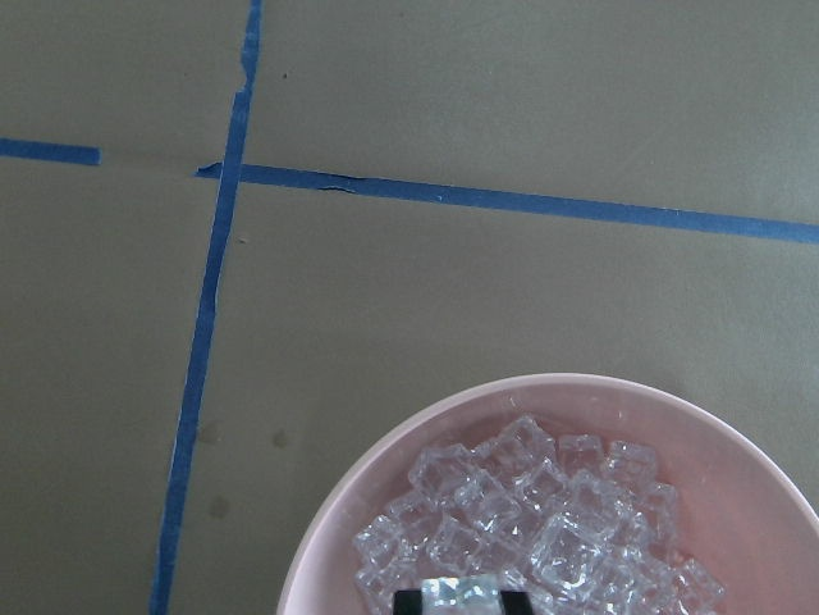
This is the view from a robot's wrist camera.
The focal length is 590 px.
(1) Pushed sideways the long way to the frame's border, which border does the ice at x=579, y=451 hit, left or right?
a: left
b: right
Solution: a
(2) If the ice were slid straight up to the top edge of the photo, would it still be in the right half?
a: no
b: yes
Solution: b
